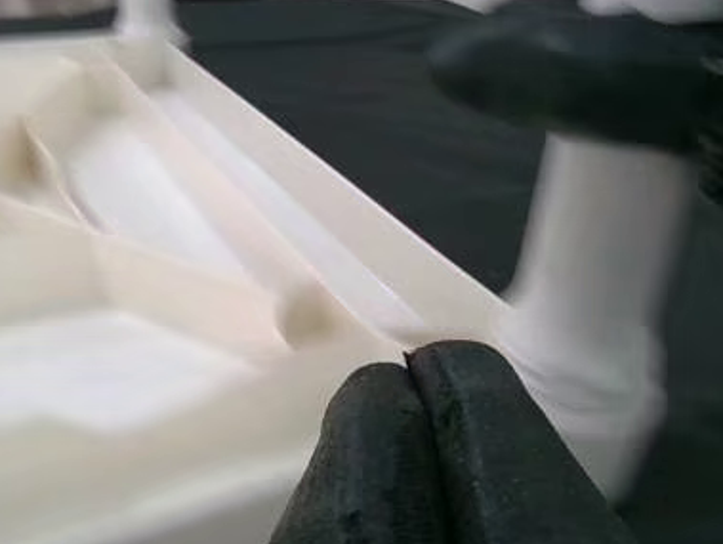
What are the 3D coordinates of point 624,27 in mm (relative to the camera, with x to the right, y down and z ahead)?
(59, -55, 174)

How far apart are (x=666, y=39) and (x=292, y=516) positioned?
14.6cm

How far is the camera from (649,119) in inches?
6.97

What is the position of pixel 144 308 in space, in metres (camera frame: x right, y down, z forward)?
(-0.074, 0.013, 0.262)

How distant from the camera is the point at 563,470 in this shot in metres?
0.071

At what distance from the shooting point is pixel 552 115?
0.182 m

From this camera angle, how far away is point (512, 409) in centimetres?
7.8

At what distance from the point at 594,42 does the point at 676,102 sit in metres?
0.023

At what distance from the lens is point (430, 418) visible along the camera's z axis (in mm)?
80

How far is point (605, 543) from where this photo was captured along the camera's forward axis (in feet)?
0.207

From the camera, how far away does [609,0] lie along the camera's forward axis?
0.602 ft

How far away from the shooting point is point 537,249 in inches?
8.87

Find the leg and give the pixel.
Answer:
(611, 218)

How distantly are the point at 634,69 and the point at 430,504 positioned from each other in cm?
13.5
